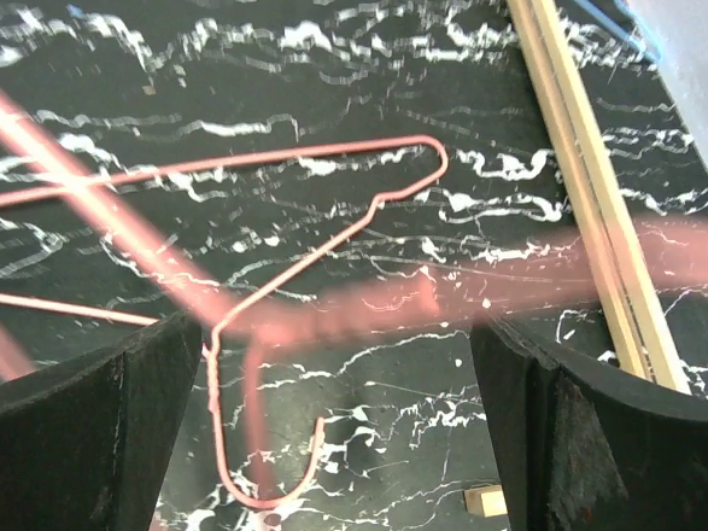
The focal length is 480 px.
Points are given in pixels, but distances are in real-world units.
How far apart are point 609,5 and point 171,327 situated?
557 mm

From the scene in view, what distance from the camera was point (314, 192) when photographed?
0.339m

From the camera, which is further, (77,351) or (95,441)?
(77,351)

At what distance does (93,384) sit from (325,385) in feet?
0.697

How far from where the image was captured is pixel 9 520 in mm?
68

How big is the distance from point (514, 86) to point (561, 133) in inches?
2.66

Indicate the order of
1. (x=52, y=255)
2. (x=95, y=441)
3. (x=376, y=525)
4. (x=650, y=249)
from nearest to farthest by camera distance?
(x=95, y=441)
(x=376, y=525)
(x=52, y=255)
(x=650, y=249)

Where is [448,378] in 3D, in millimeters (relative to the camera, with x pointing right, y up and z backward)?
(61, -73, -307)

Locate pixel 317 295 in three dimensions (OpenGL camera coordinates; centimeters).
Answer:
(-2.3, -1.9, -31.1)

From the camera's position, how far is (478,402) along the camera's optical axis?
30.4 cm

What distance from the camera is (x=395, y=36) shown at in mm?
409

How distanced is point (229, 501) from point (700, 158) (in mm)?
479

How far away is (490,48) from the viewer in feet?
1.396

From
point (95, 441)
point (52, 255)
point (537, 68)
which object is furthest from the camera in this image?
point (537, 68)

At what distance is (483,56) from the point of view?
420 millimetres

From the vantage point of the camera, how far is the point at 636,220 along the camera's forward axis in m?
0.385

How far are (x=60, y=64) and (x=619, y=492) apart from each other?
16.05 inches

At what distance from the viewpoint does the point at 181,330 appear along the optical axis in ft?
0.430

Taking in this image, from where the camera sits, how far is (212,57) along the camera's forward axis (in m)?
0.365

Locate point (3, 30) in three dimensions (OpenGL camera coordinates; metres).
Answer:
(-0.251, 0.168, -0.340)

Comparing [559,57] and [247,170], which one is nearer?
[247,170]

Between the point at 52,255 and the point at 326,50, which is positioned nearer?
the point at 52,255

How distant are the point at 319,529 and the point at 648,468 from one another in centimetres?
23.8
